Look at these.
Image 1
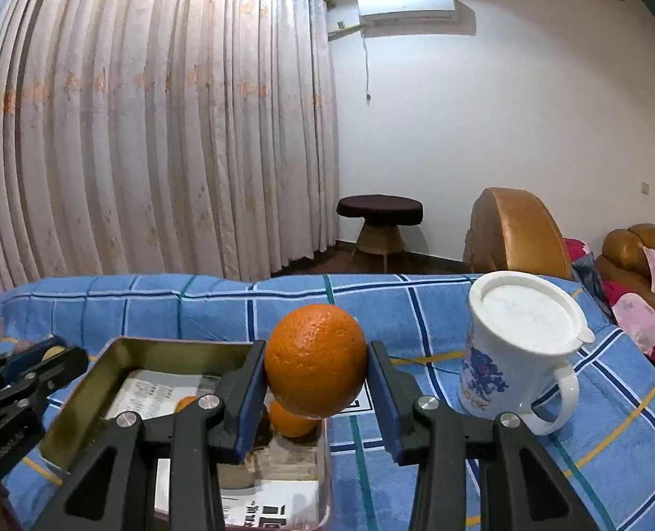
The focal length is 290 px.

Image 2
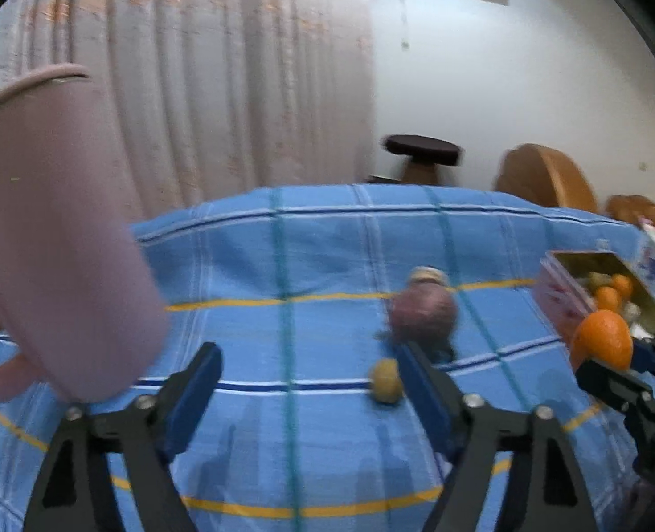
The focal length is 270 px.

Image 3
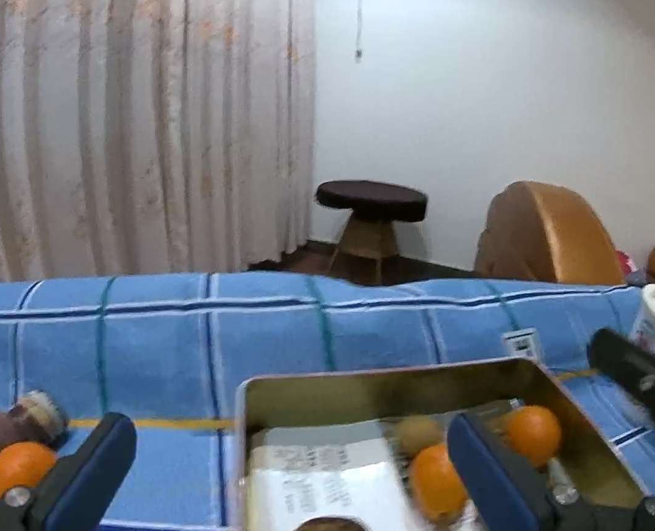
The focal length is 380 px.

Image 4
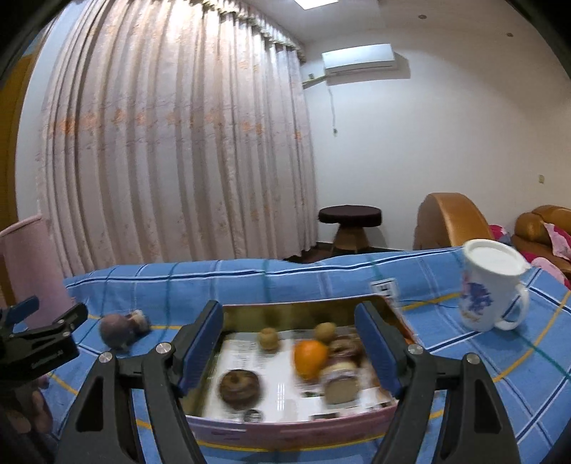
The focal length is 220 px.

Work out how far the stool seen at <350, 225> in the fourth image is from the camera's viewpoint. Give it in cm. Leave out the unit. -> 187.2
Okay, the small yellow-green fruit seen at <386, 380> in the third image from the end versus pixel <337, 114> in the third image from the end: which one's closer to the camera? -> small yellow-green fruit seen at <386, 380> in the third image from the end
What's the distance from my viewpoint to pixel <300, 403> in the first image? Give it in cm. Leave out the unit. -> 9.7
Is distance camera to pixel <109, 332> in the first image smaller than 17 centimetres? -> no
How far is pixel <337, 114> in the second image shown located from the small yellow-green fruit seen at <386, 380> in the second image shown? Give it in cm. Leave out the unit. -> 189.6
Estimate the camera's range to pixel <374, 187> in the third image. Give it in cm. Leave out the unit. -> 210.7
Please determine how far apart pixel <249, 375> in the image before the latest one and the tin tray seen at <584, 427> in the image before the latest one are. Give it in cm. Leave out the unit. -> 21.5
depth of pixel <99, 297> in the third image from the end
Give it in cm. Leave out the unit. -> 12.1
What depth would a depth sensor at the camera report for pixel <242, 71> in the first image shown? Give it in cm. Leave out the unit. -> 128.1
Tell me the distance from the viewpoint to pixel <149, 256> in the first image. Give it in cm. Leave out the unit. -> 108.4
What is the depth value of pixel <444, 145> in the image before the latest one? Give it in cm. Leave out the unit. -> 219.4
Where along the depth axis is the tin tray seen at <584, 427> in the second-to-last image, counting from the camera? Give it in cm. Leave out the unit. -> 17.1
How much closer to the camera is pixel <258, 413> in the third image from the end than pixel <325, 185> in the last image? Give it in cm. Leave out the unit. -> 228.7
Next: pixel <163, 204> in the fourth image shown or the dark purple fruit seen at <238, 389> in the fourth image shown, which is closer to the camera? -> dark purple fruit seen at <238, 389> in the fourth image shown
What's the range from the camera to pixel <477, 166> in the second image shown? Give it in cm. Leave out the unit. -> 206.8
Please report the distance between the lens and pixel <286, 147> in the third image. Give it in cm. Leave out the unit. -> 208.7
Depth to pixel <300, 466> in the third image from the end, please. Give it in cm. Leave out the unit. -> 11.4
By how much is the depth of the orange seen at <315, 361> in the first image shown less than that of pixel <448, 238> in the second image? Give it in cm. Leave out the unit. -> 14.4
